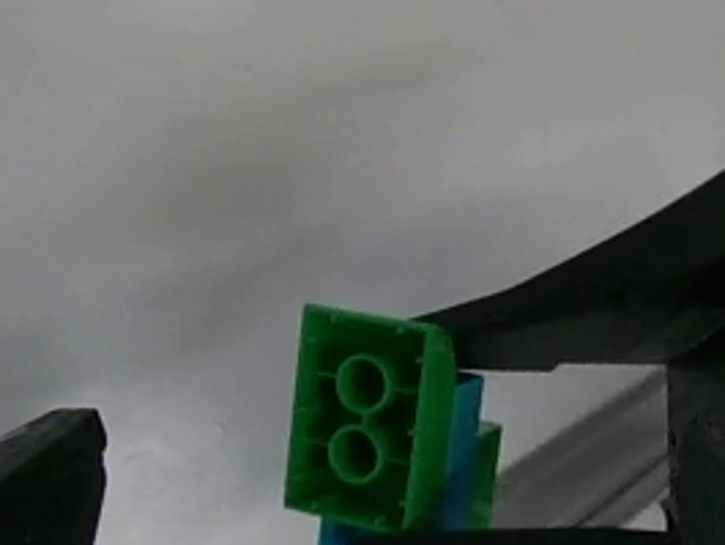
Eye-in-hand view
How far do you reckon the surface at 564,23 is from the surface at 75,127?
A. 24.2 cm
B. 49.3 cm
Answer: A.
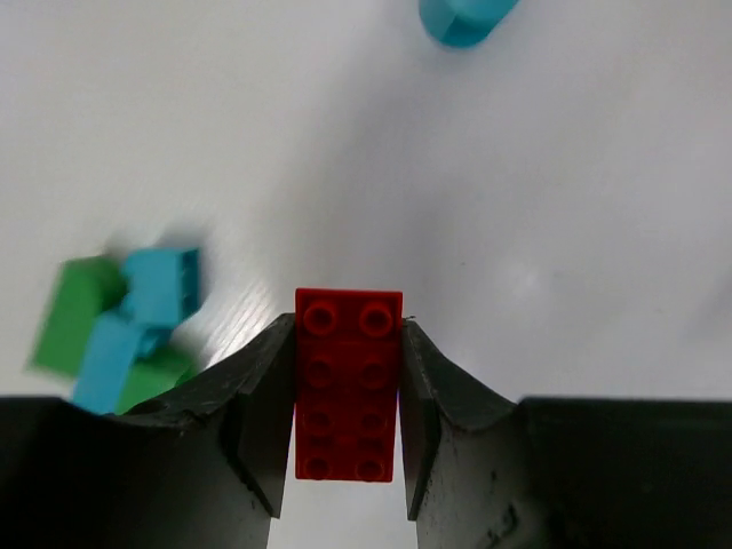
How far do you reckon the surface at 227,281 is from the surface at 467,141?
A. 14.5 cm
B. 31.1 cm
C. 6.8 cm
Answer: A.
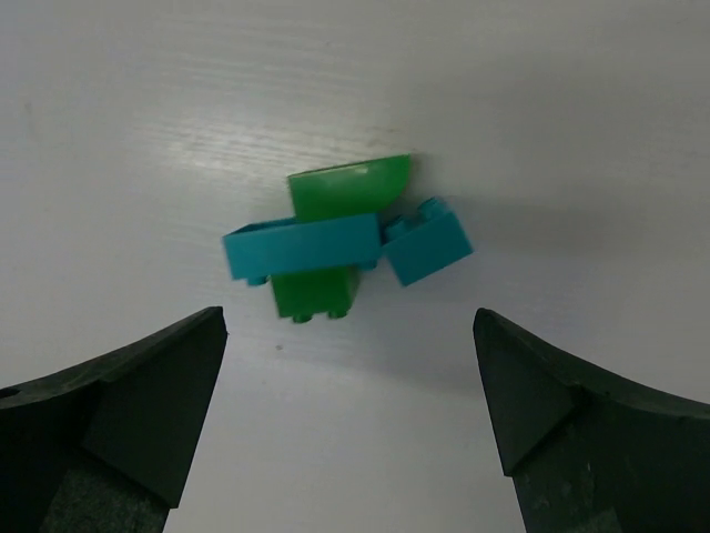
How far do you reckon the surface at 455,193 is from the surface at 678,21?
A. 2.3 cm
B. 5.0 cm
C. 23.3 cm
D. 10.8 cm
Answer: D.
